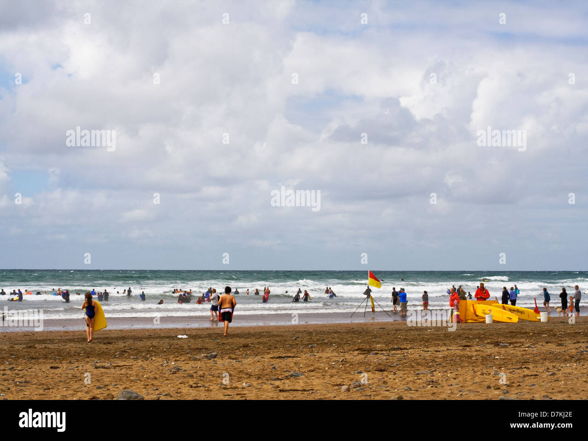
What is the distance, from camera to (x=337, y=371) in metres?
10.3

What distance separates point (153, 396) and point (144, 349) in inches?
249

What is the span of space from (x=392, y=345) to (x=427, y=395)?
6.69m

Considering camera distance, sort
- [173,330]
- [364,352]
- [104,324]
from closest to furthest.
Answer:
[364,352]
[104,324]
[173,330]

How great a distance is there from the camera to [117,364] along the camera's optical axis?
11.5 metres

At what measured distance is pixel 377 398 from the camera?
759 centimetres

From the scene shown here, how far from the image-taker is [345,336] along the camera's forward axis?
56.9ft

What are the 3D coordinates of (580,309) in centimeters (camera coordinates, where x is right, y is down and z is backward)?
(1951, 606, -3703)

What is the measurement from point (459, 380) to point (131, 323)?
18.7m

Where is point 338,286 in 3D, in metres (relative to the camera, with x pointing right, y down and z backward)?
(5.85, 8.70, -71.92)

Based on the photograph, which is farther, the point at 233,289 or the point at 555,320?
the point at 233,289

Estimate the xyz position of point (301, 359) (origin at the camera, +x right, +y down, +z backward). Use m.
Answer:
(0.17, 3.03, -11.83)

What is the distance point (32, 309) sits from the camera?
34611 millimetres

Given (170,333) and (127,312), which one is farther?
(127,312)

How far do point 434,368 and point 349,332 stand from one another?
8712 mm

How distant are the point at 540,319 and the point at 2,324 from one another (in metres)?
22.9

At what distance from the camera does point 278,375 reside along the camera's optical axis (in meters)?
9.91

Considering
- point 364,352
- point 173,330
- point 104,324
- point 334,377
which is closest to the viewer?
point 334,377

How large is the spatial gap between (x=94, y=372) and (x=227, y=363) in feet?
8.60

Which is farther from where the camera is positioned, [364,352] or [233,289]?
[233,289]

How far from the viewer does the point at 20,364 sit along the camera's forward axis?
38.3ft

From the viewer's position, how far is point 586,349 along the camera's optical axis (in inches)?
482
